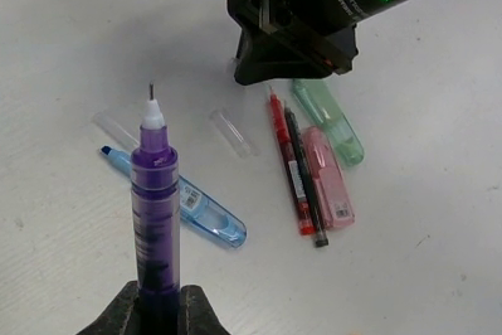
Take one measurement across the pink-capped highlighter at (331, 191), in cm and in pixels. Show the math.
Actual size ≈ 8.3 cm
Edge pixels: (314, 127), (341, 227)
Size in pixels = sqrt((341 - 314)^2 + (227 - 127)^2) = 104 px
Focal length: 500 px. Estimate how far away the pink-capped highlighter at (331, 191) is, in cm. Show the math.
Distance = focal length * actual size / size in pixels = 500 * 8.3 / 104 = 39.9 cm
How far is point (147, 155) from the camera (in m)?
0.09
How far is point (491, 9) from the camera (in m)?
0.53
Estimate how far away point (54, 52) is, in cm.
34.6
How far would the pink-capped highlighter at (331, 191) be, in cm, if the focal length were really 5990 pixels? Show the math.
Distance = focal length * actual size / size in pixels = 5990 * 8.3 / 104 = 478.0 cm
